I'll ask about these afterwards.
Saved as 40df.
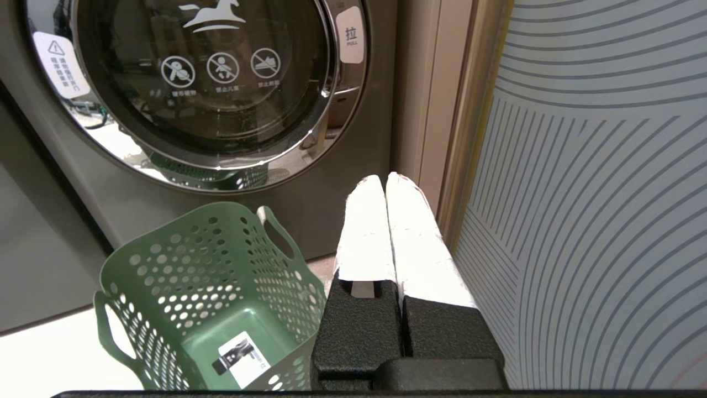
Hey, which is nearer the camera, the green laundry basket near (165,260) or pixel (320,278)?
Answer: I'd say the green laundry basket near (165,260).
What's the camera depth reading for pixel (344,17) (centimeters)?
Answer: Its depth is about 61.8 cm.
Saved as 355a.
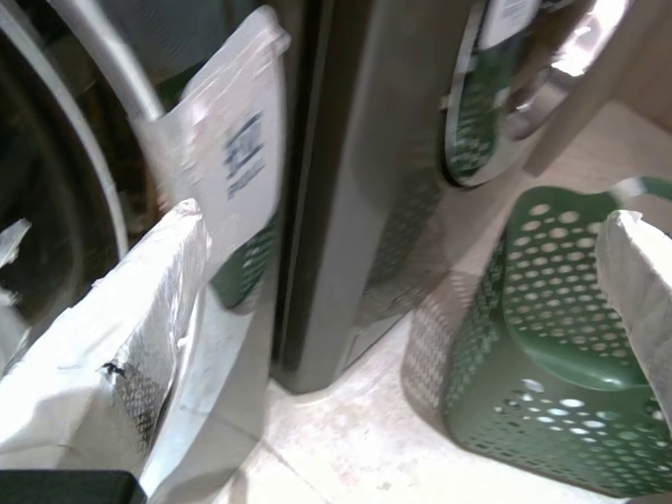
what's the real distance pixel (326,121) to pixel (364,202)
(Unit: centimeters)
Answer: roughly 9.7 cm
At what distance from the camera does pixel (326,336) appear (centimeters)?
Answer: It's roughly 57.3 cm from the lens.
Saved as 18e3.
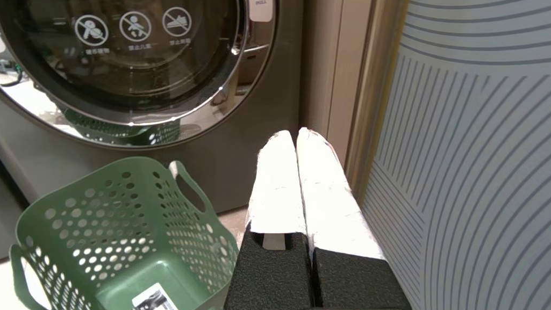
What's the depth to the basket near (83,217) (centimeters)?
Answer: About 69.4 cm.
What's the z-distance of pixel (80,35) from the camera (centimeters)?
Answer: Looks like 58.5 cm.
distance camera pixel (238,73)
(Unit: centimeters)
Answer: 71.6 cm, roughly.
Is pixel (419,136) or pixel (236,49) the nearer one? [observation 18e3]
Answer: I'd say pixel (419,136).
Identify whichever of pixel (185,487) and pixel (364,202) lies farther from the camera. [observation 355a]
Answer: It would be pixel (185,487).
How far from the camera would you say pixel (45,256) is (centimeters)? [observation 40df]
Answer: Maybe 76.4 cm.
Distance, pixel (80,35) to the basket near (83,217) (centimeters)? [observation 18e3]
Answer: I get 35.5 cm.
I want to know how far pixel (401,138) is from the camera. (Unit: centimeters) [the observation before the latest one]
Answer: It's 37.6 cm away.
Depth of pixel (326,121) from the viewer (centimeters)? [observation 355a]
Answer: 32.4 cm.
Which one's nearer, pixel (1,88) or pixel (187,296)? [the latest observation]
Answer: It's pixel (1,88).
